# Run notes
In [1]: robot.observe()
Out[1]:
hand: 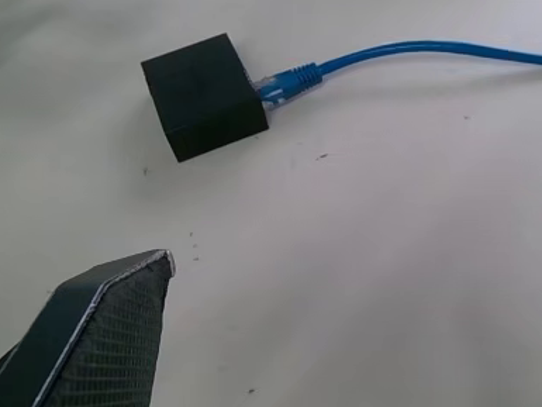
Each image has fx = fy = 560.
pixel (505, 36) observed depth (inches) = 9.6
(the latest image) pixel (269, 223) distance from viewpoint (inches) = 8.3
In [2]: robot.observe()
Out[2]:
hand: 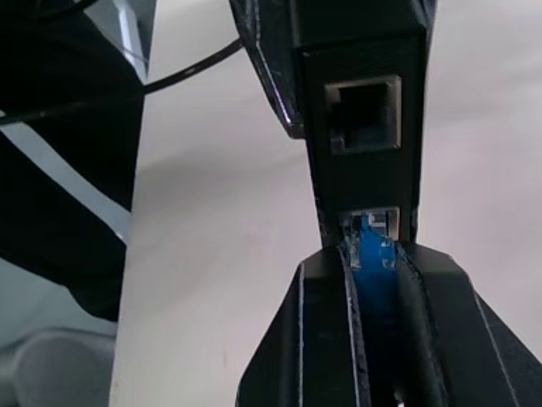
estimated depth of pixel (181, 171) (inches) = 12.5
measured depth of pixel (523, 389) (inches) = 2.3
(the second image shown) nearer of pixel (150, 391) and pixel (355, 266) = pixel (355, 266)
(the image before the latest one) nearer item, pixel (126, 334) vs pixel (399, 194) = pixel (126, 334)
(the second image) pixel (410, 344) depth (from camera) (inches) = 2.7
